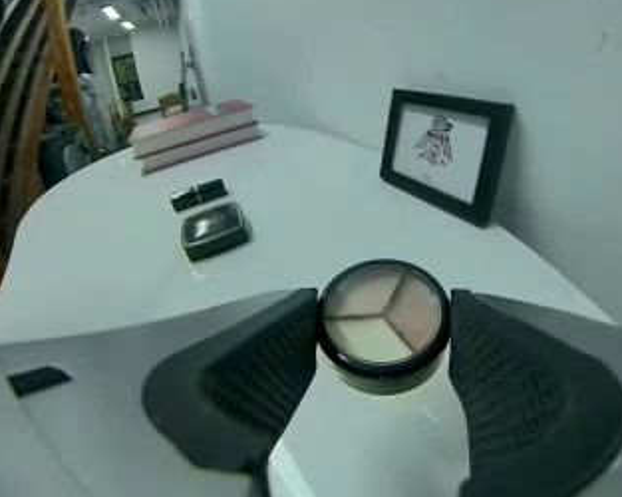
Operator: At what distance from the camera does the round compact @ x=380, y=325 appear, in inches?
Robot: Approximately 4.4 inches.
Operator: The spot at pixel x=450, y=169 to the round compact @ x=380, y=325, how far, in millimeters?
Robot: Approximately 213 millimeters.
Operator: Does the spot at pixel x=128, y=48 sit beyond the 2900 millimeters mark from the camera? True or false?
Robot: True.
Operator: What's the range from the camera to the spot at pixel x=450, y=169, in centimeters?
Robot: Approximately 26.4 centimeters.
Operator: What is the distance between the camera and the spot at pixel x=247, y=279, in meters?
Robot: Approximately 0.276 meters.
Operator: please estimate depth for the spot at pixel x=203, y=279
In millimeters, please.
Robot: Approximately 288 millimeters.
